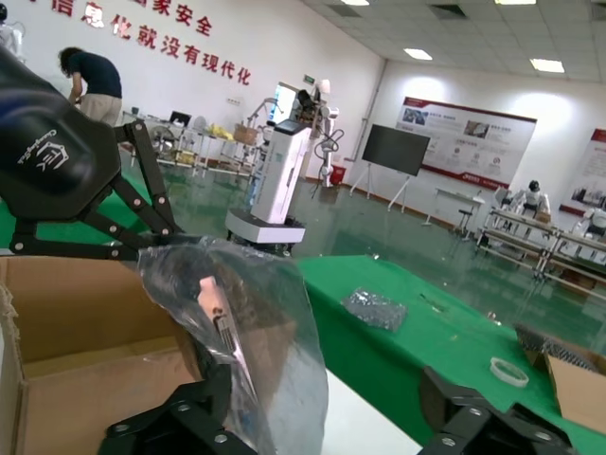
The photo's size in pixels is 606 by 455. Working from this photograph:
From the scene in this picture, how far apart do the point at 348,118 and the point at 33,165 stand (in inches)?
310.30

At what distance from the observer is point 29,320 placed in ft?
1.63

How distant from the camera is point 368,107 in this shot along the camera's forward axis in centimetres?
794.1

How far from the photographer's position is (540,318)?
3.80 meters

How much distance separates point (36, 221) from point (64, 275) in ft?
1.07

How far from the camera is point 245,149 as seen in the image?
232.71 inches

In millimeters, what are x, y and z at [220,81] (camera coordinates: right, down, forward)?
(-1356, -2380, 5912)

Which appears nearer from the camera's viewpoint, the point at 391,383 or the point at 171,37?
the point at 391,383

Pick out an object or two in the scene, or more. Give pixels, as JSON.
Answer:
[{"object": "bag", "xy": [248, 323]}]

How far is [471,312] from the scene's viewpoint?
1323mm

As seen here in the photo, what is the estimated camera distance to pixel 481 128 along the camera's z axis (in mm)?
6824

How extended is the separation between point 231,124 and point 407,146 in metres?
3.33

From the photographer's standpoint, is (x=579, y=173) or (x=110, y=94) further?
(x=579, y=173)

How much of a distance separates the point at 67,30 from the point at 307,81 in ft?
12.39

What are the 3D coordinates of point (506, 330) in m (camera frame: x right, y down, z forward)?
(0.689, 0.344, 1.261)

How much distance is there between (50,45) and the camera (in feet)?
15.13

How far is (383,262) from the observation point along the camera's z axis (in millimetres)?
1599

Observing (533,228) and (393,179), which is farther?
(393,179)
